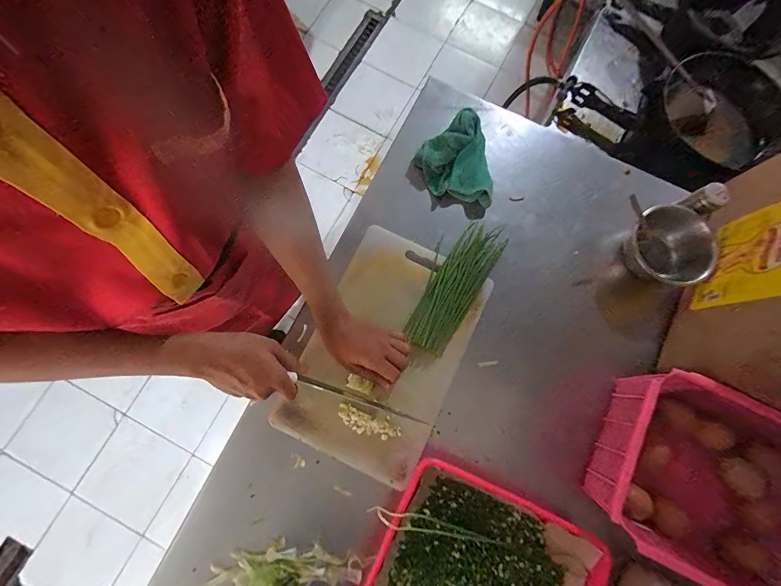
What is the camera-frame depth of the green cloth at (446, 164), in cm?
55.6
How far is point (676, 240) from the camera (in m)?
0.477
